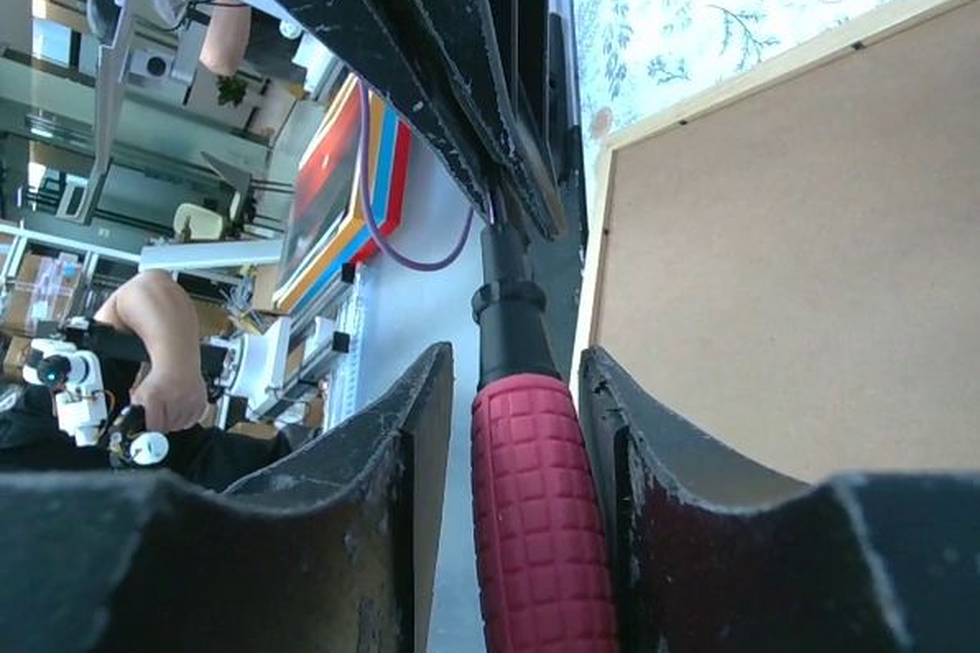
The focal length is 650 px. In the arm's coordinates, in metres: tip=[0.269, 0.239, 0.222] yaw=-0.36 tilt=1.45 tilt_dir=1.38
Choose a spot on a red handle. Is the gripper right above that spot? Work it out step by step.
Red handle: at (550, 619)
Where the gripper would land: (924, 462)
Error right in the image ≈ 0.034 m (measured parallel to the ground, though from here the point appears left of the landing spot)
Error up in the image ≈ -0.053 m
Image right, in the arm's axes = (cos(yaw), sin(yaw)) = (cos(-0.36), sin(-0.36)) = (0.936, -0.352)
Image up, in the arm's axes = (-sin(yaw), cos(yaw)) = (0.352, 0.936)
Move = error right × image right + error up × image up = 0.034 × (0.936, -0.352) + (-0.053) × (0.352, 0.936) = (0.013, -0.062) m
Target = tip + move = (0.269, 0.239) + (0.013, -0.062) = (0.282, 0.177) m
Distance to move = √(0.013² + (-0.062)²) = 0.063 m
Lined up (within 0.02 m)? 0.063 ≥ 0.02, so no
